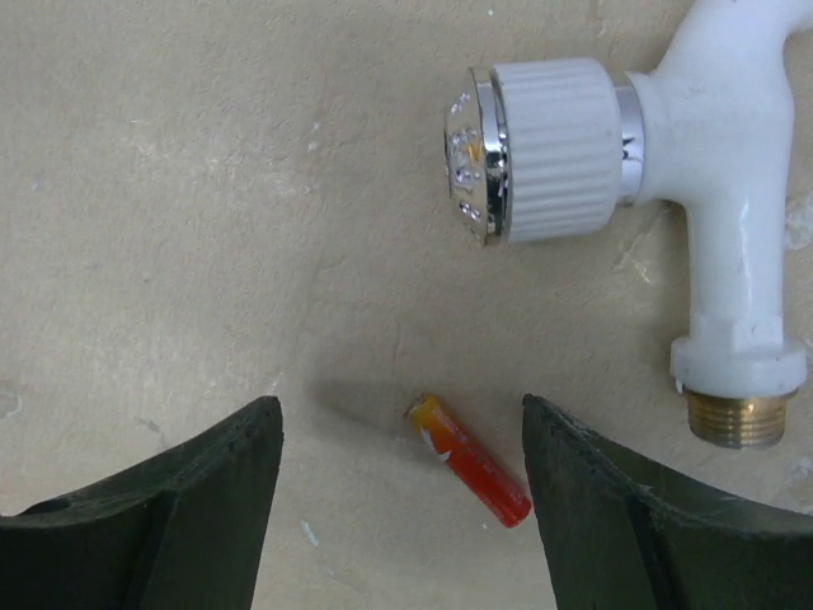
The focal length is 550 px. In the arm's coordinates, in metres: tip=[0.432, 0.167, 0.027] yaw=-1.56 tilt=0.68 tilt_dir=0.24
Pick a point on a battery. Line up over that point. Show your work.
Battery: pixel (456, 447)
Going straight down, the gripper lands at: (408, 399)
Gap right in the picture ~ 0.015 m
Gap up in the picture ~ -0.011 m
Picture right, in the arm's axes = (cos(yaw), sin(yaw)) = (cos(-1.56), sin(-1.56)) = (0.011, -1.000)
Picture up, in the arm's axes = (-sin(yaw), cos(yaw)) = (1.000, 0.011)
Move = gap right * picture right + gap up * picture up = 0.015 * (0.011, -1.000) + (-0.011) * (1.000, 0.011) = (-0.011, -0.015) m
New position = tip + move = (0.432, 0.167) + (-0.011, -0.015) = (0.421, 0.152) m
Distance to move = sqrt((-0.011)**2 + (-0.015)**2) = 0.019 m
Lined up before the move (within 0.02 m)? 0.019 < 0.02, so yes
